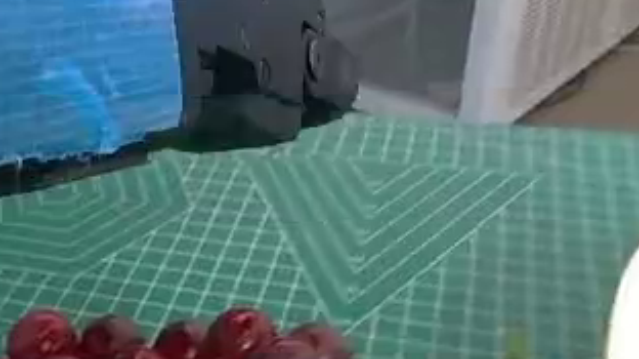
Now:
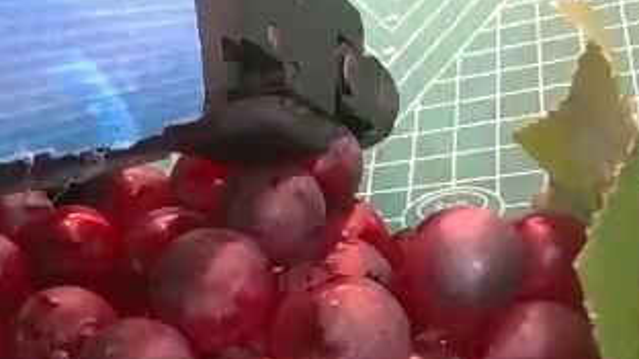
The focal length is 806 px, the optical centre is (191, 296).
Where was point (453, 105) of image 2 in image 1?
[402, 323]
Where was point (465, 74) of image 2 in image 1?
[414, 300]
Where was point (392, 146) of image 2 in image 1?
[351, 340]
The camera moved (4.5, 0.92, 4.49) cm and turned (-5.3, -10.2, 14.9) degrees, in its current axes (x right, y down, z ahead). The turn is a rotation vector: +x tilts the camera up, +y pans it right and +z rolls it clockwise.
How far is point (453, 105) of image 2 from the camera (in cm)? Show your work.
In image 1: (402, 323)
Lens distortion: small
With the camera's turn undone = (402, 323) rotated by (5.3, 10.2, -14.9) degrees = (554, 170)
Disparity in x = 554 − 453 = 101 px
Pixels from centre = 554 − 191 = 363 px
Depth = (focal length × move right − pixels from centre × move ahead) ÷ disparity = (806 × 4.5 − 363 × 4.49) ÷ 101 = (3627 − 1629.87) ÷ 101 = 1997.13 ÷ 101 = 19.8 cm
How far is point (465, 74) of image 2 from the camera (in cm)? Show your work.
In image 1: (414, 300)
Lens distortion: small
With the camera's turn undone = (414, 300) rotated by (5.3, 10.2, -14.9) degrees = (562, 142)
Disparity in x = 562 − 465 = 97 px
Pixels from centre = 562 − 191 = 371 px
Depth = (focal length × move right − pixels from centre × move ahead) ÷ disparity = (806 × 4.5 − 371 × 4.49) ÷ 97 = (3627 − 1665.79) ÷ 97 = 1961.21 ÷ 97 = 20.2 cm
